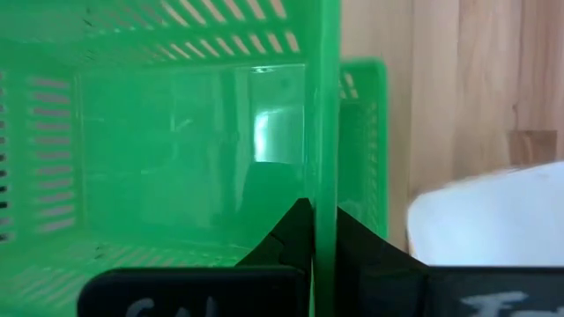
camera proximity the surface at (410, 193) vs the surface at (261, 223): The surface at (261, 223).
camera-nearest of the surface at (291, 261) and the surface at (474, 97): The surface at (291, 261).
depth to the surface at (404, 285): 4.1 cm.
